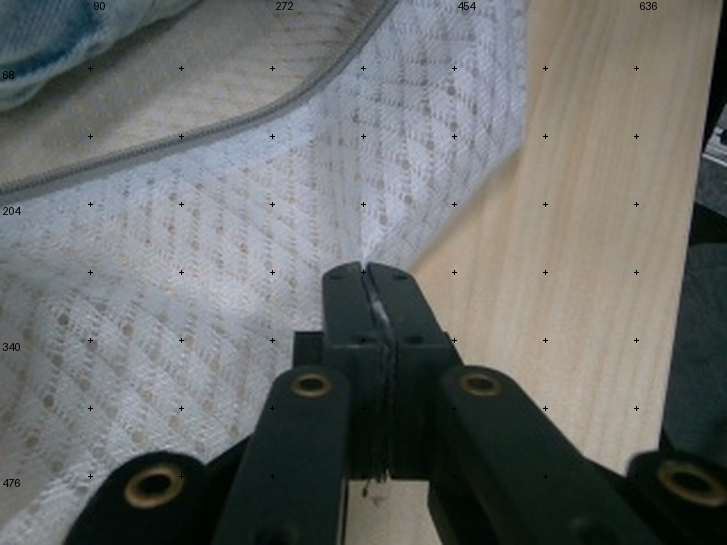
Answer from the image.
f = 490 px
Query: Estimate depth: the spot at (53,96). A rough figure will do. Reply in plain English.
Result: From the viewpoint of this photo, the spot at (53,96) is 13 centimetres away.
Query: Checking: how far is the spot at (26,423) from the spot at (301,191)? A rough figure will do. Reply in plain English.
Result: As the crow flies, the spot at (26,423) to the spot at (301,191) is 7 centimetres.
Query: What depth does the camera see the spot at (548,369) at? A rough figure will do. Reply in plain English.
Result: Measured from the camera, the spot at (548,369) is 12 centimetres away.
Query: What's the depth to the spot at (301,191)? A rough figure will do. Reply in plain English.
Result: The distance from the camera to the spot at (301,191) is 11 centimetres.
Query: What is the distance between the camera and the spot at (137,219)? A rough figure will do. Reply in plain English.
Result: From the viewpoint of this photo, the spot at (137,219) is 11 centimetres away.
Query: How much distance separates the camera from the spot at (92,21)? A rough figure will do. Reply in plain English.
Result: The picture puts the spot at (92,21) at a depth of 13 centimetres.
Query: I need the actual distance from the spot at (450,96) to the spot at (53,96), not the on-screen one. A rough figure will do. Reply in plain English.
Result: The distance from the spot at (450,96) to the spot at (53,96) is 11 centimetres.
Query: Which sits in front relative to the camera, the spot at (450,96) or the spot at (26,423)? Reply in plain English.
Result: Of the spot at (450,96) and the spot at (26,423), the one in front from the camera's view is the spot at (26,423).
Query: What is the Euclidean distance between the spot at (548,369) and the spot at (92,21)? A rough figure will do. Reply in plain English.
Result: The spot at (548,369) and the spot at (92,21) sit about 15 centimetres from each other.
